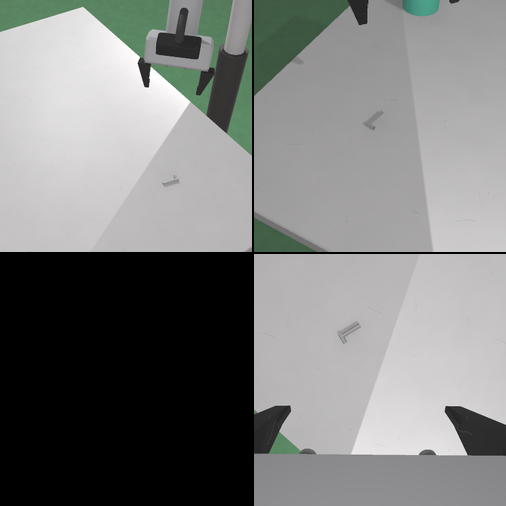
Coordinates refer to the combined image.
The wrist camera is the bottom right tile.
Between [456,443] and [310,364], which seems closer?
[310,364]

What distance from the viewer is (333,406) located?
33.6 cm

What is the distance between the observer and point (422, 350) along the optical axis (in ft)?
1.09

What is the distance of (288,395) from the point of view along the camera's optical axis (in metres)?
0.32

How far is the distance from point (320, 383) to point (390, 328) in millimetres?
144

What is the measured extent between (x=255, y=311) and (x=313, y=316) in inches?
3.44

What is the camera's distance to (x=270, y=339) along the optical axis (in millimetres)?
305

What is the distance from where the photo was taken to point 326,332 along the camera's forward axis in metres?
0.31

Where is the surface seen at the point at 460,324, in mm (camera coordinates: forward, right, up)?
(333, 127, 88)

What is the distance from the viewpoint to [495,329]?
0.34 metres

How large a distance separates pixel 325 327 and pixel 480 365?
0.857 ft

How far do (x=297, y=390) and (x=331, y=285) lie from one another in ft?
0.57

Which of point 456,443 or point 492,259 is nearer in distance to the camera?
point 492,259

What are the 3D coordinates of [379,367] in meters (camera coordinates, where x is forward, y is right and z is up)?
(0.331, -0.002, 0.021)

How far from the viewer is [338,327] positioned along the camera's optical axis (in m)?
0.31

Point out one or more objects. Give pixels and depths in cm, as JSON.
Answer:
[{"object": "hex key", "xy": [348, 333], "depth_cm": 31.0}]

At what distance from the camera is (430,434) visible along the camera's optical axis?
0.36m
